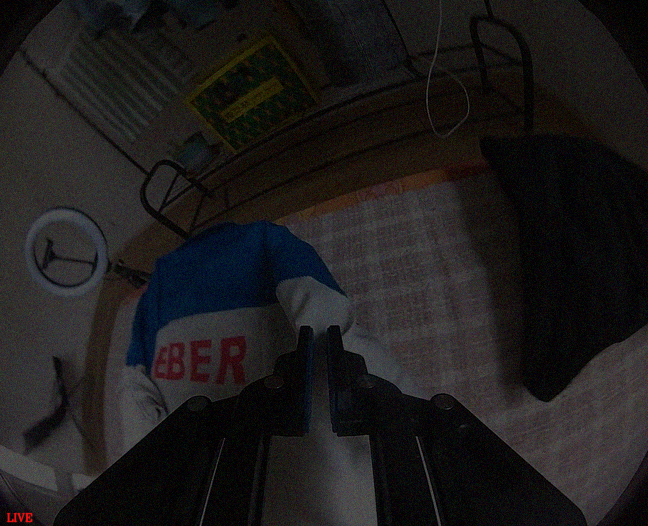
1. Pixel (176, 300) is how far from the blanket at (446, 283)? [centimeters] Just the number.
34.0
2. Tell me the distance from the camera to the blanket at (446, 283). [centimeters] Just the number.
18.5
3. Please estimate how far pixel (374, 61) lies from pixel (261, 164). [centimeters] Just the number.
75.3
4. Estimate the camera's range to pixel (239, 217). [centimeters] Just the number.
94.3
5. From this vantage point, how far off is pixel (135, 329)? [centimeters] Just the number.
32.6
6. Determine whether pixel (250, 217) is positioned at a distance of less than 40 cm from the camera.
no
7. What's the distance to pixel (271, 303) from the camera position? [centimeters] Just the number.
24.3
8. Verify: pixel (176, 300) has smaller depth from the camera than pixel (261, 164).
yes
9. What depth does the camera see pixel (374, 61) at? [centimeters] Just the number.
39.3
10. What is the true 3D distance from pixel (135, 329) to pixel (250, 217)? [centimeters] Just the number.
65.7
